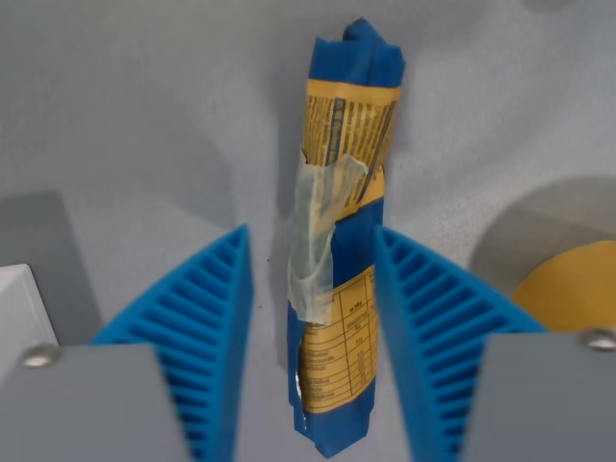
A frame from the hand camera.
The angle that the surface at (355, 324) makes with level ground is 48°.
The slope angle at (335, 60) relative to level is 51°.
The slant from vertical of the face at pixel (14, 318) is 2°.
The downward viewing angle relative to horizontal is 69°.
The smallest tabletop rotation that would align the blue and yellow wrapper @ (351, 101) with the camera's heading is 1°.
